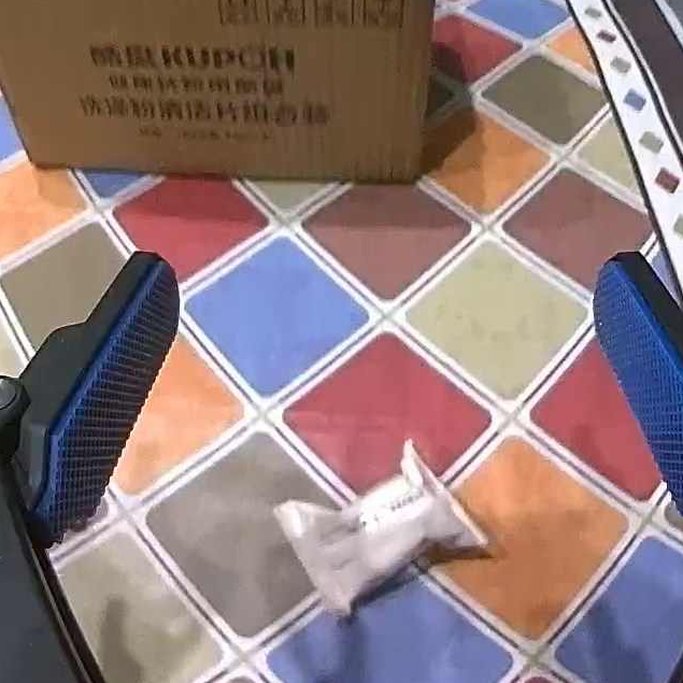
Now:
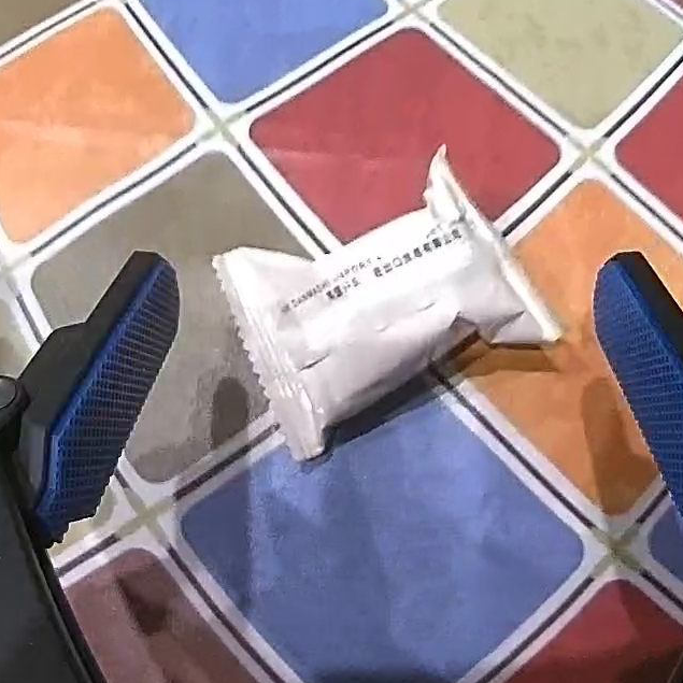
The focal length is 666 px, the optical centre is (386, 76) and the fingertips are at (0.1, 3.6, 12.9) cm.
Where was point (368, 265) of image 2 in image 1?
[371, 512]
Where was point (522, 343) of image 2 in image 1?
[467, 547]
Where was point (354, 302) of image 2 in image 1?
[364, 533]
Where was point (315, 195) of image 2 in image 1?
[333, 462]
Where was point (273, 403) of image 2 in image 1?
[318, 589]
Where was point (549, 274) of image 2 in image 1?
[483, 502]
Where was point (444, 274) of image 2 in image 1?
[415, 516]
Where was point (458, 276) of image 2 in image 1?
[424, 516]
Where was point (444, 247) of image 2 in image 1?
[415, 501]
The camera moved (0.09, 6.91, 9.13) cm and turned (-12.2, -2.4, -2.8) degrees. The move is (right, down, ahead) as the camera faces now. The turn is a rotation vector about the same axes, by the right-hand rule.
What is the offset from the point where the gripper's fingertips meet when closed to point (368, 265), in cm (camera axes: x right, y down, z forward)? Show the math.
Same point in image 1: (371, 512)
Lens distortion: too large to triangulate
Depth ~ 13.3 cm
Right of the camera = (x - centre x) * depth / focal length = (368 - 386) * 13.3 / 666 = -0.4 cm
Down from the camera = (y - centre y) * depth / focal length = (265 - 76) * 13.3 / 666 = 3.8 cm
From the fingertips = (right, down, depth) - fingertips = (-0.4, 3.8, 13.3) - (0.1, 3.6, 12.9) = (-0.5, 0.2, 0.4) cm
Between the fingers? yes
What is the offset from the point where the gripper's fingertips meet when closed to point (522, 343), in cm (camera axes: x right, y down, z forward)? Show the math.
Same point in image 1: (467, 547)
Lens distortion: too large to triangulate
Depth ~ 13.3 cm
Right of the camera ~ 2.9 cm
Down from the camera ~ 5.8 cm
From the fingertips = (right, down, depth) - fingertips = (2.9, 5.8, 13.3) - (0.1, 3.6, 12.9) = (2.8, 2.2, 0.4) cm
Between the fingers? no
